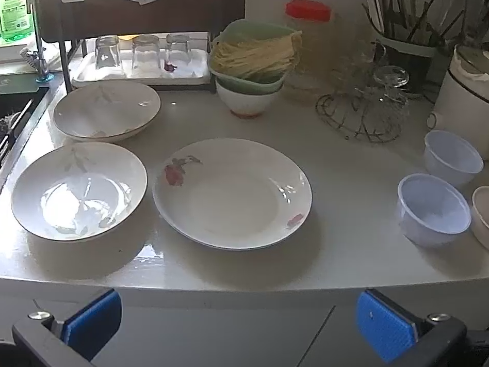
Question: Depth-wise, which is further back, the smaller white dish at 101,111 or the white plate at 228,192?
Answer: The smaller white dish.

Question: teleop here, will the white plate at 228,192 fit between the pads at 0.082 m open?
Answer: nope

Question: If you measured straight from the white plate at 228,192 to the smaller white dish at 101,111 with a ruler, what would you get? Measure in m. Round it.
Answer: About 0.30 m, straight-line.

